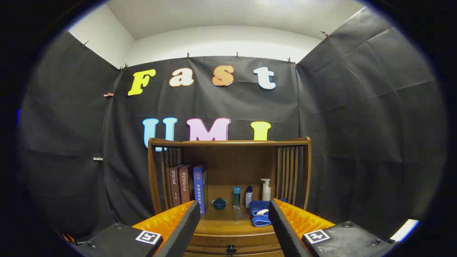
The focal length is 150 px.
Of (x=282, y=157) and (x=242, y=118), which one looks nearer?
(x=282, y=157)

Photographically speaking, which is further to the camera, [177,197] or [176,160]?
[176,160]

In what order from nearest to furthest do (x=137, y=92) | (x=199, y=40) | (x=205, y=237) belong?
1. (x=205, y=237)
2. (x=137, y=92)
3. (x=199, y=40)

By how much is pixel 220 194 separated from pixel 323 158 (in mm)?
804

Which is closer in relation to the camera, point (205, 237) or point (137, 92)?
point (205, 237)

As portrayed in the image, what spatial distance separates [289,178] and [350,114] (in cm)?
63.0

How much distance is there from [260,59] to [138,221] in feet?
7.370

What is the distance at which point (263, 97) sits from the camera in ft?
4.148

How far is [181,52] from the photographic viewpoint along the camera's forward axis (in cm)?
143.5

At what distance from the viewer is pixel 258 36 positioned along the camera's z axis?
1.554m

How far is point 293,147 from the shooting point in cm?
56.3

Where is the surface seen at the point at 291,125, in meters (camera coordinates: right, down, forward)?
(0.543, -0.043, 1.206)

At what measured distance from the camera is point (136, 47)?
4.868ft

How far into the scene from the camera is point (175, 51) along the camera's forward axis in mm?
1445

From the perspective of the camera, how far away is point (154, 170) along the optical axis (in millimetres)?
453

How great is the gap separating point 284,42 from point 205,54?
3.458ft

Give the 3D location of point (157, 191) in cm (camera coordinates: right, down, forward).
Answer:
(-25.9, 25.1, 44.2)

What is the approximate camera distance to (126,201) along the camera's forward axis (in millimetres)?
968

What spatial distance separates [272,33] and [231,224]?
2.340 meters

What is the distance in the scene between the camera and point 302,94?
4.100 feet

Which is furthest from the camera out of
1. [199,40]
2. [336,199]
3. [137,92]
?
[199,40]

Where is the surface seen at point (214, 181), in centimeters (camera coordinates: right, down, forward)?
(-8.0, 33.3, 76.5)

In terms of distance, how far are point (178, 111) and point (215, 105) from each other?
32.3cm
